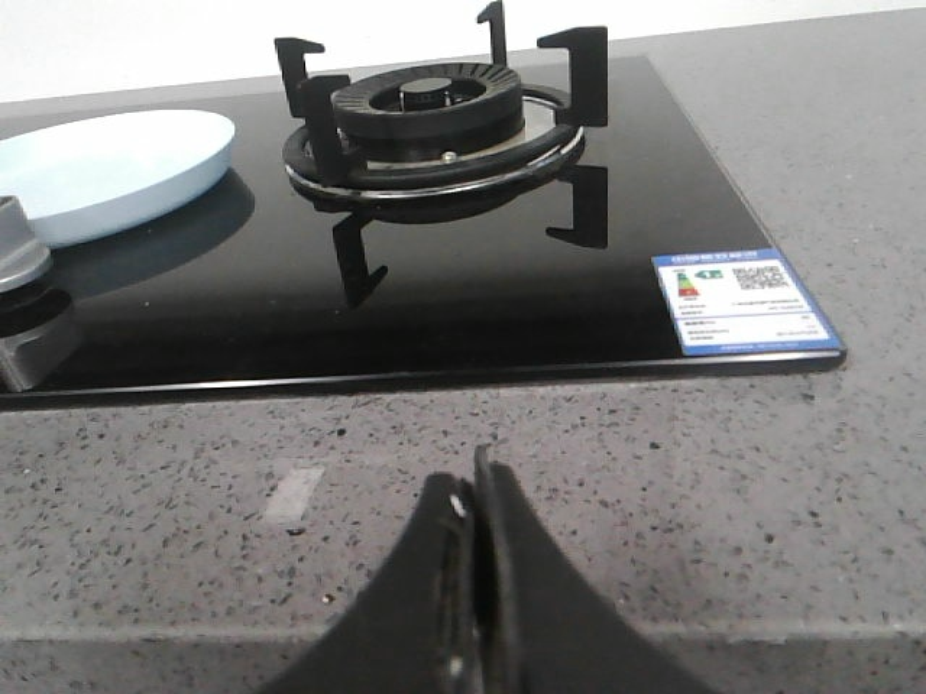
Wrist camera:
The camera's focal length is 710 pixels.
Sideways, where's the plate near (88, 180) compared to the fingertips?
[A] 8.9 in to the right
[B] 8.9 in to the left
[B] 8.9 in to the left
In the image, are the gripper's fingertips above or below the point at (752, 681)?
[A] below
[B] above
[B] above
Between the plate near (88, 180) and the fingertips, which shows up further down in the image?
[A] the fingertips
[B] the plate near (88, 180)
[A] the fingertips
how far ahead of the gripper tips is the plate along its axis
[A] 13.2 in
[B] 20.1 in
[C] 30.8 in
[A] 13.2 in
